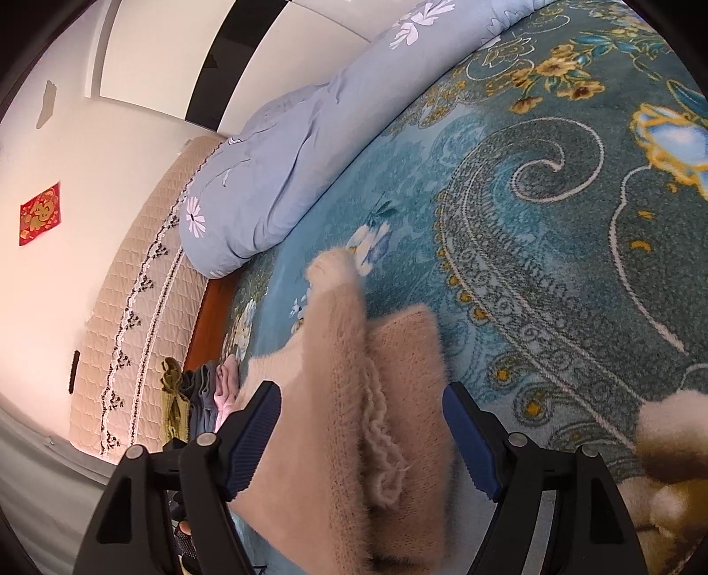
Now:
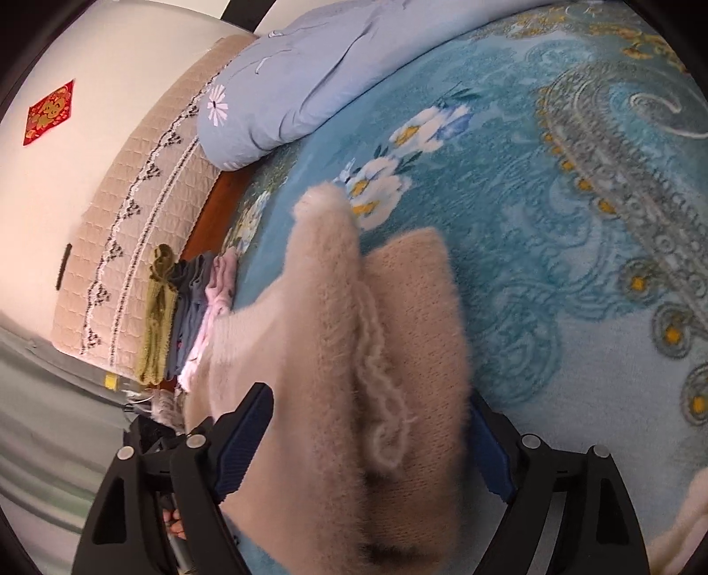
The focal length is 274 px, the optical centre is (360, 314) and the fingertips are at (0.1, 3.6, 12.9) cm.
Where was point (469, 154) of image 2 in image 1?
[389, 278]
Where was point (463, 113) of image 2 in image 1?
[385, 231]
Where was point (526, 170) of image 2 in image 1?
[425, 291]
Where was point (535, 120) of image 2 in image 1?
[433, 234]
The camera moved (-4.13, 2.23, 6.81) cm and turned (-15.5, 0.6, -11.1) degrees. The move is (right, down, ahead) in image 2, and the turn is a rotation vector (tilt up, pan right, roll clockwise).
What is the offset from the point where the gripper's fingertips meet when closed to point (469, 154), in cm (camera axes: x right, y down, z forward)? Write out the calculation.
Same point in image 1: (389, 278)
Lens distortion: too large to triangulate
Estimated depth ≈ 15.7 cm
Right of the camera ≈ 7.7 cm
Down from the camera ≈ -11.2 cm
Offset = (right, down, depth) − fingertips = (7.7, -11.2, 15.7) − (0.1, 3.6, 12.9) = (7.6, -14.8, 2.8) cm
Between the fingers? no
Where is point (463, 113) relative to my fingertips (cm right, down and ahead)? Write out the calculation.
Same point in image 1: (385, 231)
Lens distortion: too large to triangulate
Estimated depth ≈ 17.3 cm
Right of the camera ≈ 8.7 cm
Down from the camera ≈ -17.0 cm
Offset = (right, down, depth) − fingertips = (8.7, -17.0, 17.3) − (0.1, 3.6, 12.9) = (8.6, -20.6, 4.4) cm
Between the fingers? no
